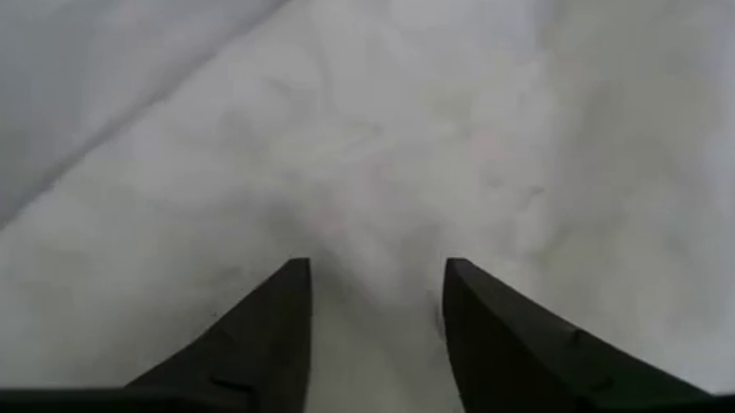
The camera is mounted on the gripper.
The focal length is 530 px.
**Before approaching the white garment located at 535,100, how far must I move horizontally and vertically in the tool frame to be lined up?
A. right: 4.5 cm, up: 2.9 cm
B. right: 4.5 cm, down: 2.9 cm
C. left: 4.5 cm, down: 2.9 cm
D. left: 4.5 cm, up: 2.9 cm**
A

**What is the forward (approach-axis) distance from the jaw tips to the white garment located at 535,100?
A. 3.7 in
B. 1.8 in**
B

